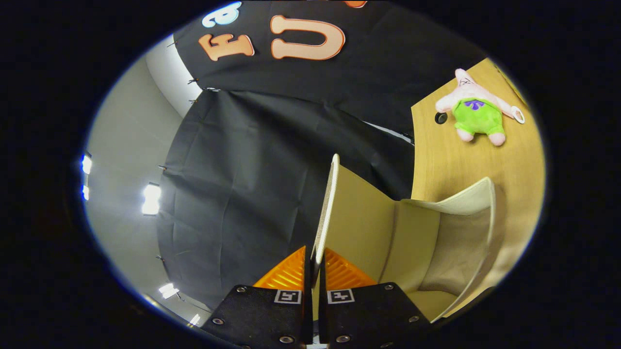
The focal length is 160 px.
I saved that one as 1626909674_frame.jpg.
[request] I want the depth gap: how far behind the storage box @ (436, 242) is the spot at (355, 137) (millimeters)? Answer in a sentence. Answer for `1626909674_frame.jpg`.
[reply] Along the optical axis, the spot at (355, 137) is offset behind the storage box @ (436, 242) by 611 mm.
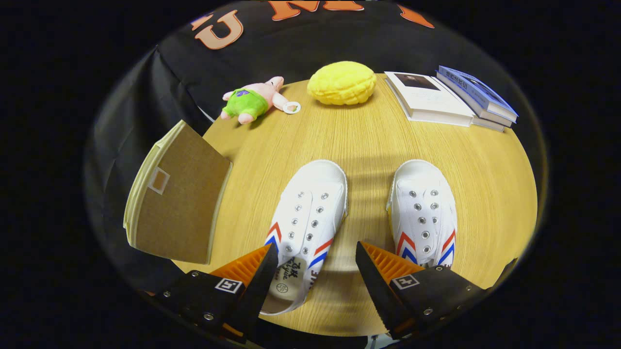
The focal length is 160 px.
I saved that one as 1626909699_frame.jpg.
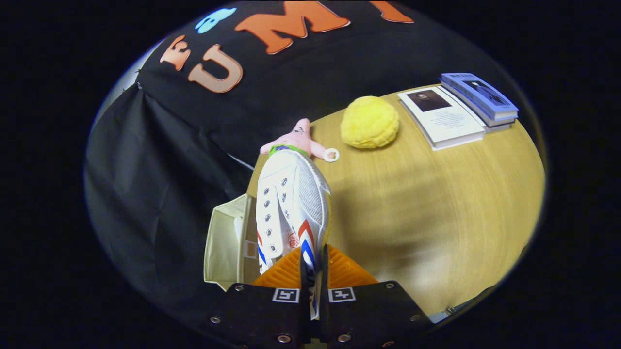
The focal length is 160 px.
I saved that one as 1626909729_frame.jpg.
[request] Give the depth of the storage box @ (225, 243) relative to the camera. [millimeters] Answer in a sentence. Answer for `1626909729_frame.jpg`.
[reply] The storage box @ (225, 243) is at a depth of 407 mm.
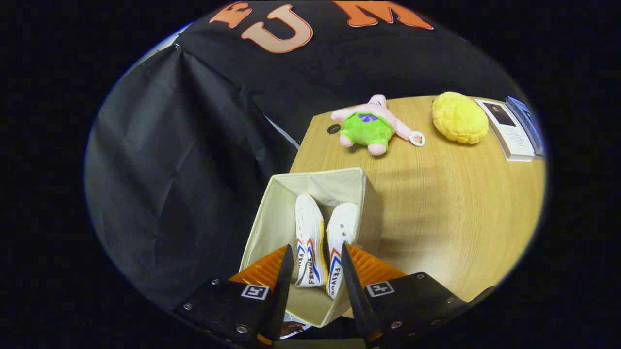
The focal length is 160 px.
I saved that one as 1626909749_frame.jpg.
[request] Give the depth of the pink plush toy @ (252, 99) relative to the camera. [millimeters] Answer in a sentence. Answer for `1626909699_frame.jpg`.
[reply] The estimated depth of the pink plush toy @ (252, 99) from the camera is 354 mm.
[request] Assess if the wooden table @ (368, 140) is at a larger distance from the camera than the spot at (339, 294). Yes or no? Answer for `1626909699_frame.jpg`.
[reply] yes
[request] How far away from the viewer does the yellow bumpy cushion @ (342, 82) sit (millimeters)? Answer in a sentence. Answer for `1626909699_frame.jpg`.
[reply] The estimated depth of the yellow bumpy cushion @ (342, 82) from the camera is 245 mm.
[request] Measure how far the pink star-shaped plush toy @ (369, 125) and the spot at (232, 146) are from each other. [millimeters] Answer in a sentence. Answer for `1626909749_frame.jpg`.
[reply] The 3D distance between the pink star-shaped plush toy @ (369, 125) and the spot at (232, 146) comes to 745 mm.
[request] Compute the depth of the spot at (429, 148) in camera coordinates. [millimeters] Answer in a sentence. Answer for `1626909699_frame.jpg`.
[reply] Measured from the camera, the spot at (429, 148) is 202 mm away.
